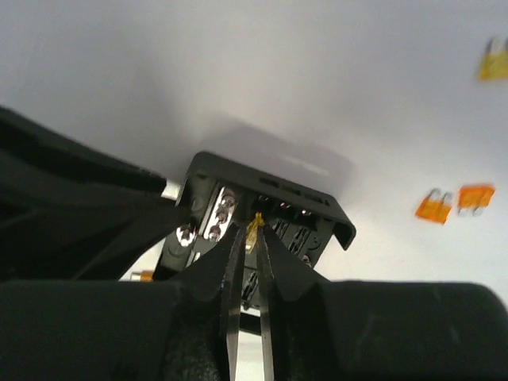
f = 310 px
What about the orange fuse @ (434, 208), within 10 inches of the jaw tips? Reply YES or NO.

YES.

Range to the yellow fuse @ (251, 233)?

6.2 inches.

